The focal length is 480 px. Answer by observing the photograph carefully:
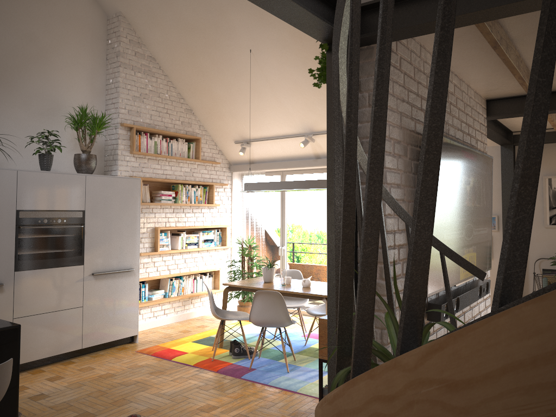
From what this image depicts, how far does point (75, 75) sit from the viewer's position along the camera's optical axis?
20.0 ft

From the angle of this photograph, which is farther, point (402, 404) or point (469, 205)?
point (469, 205)

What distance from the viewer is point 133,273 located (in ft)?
19.0

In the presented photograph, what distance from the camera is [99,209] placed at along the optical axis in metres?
5.44

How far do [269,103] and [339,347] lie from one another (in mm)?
5547

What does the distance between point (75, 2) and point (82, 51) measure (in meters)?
0.61

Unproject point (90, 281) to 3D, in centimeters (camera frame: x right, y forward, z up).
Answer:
(-207, 532, -103)

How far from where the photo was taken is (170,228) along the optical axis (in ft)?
22.5

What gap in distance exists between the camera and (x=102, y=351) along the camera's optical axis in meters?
5.48

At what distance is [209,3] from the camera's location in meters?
5.71

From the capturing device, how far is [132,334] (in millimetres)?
5753

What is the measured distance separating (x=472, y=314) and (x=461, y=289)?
475 mm

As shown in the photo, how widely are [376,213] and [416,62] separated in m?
1.71

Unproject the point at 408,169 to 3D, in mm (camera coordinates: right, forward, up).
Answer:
(647, 2394, 91)

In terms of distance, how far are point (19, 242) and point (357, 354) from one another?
14.8 ft

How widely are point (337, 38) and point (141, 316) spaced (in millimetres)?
5900

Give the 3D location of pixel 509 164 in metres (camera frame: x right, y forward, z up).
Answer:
(2.62, 5.46, 0.26)

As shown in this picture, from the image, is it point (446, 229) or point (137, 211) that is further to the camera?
point (137, 211)

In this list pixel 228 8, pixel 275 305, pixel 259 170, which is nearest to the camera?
pixel 275 305

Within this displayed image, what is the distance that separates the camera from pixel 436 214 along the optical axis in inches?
98.1

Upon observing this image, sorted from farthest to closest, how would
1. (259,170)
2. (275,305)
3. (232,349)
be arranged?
1. (259,170)
2. (232,349)
3. (275,305)

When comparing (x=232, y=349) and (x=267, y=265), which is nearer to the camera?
(x=232, y=349)

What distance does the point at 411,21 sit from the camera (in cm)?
206
